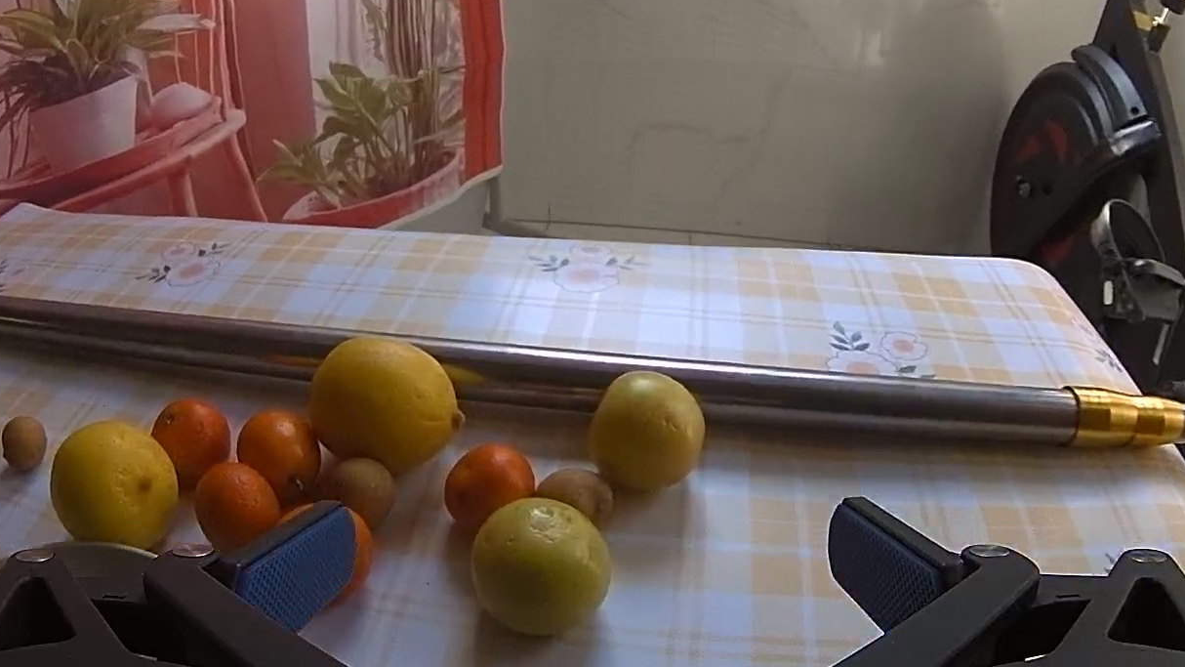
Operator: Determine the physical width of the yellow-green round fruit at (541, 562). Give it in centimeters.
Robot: 4.5cm
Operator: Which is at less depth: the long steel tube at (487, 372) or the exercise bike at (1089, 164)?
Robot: The long steel tube
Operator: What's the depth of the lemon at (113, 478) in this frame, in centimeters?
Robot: 22.7cm
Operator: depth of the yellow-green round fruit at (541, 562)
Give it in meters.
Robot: 0.222m
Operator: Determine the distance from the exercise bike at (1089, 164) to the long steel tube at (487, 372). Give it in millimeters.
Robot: 943mm
